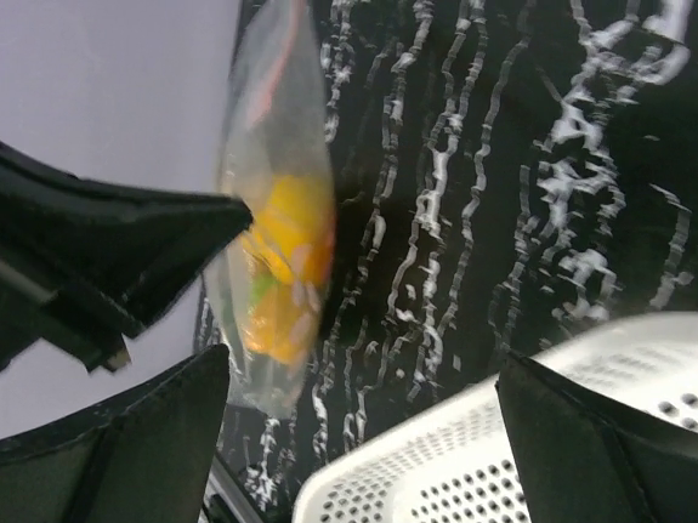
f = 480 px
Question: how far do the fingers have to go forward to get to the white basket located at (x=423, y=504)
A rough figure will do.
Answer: 0.03 m more.

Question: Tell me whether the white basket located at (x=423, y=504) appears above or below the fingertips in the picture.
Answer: The white basket located at (x=423, y=504) appears below the fingertips in the picture.

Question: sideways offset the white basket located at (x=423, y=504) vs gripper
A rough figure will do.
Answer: For the white basket located at (x=423, y=504): 0.05 m to the right.

